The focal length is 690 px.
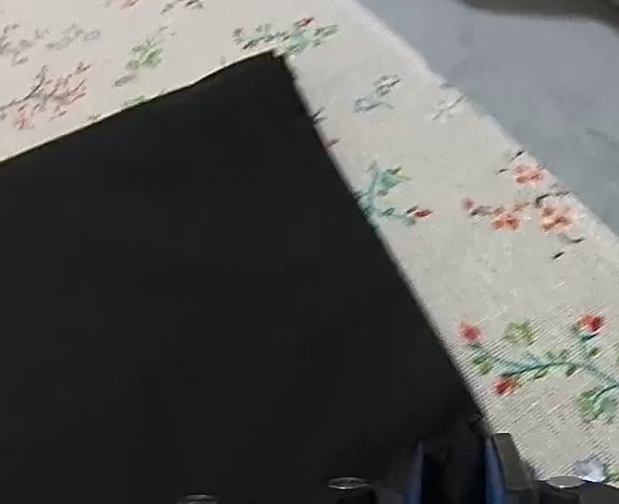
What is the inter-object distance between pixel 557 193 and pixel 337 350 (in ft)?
0.282

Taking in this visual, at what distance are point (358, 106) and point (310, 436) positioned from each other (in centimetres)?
13.1

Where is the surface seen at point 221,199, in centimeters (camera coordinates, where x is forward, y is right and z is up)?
(23.6, -3.0, 1.8)

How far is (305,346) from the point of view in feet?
0.620

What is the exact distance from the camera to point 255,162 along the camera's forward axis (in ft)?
0.798

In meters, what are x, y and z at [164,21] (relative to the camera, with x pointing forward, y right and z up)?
(0.336, -0.077, 0.116)

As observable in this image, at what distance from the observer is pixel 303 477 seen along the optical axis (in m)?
0.165

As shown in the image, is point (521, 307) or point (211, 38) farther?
point (211, 38)

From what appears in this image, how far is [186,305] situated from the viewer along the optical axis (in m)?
0.209

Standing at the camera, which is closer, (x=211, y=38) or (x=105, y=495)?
(x=105, y=495)

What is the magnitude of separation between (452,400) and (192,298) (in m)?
0.087

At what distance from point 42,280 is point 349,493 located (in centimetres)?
17.4

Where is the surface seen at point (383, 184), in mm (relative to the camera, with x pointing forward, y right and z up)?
(226, 24, 22)

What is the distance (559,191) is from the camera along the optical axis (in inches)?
8.15

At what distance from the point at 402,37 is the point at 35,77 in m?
0.191

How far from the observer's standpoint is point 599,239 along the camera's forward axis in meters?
0.192

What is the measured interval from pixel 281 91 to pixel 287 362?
0.121 m

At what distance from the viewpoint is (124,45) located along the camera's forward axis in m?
0.330

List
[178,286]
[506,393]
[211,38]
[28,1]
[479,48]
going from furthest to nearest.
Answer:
1. [28,1]
2. [211,38]
3. [479,48]
4. [178,286]
5. [506,393]

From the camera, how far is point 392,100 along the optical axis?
0.253 m

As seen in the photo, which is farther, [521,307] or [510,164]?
[510,164]

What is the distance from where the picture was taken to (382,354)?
181mm

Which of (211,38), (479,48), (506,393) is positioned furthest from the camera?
(211,38)
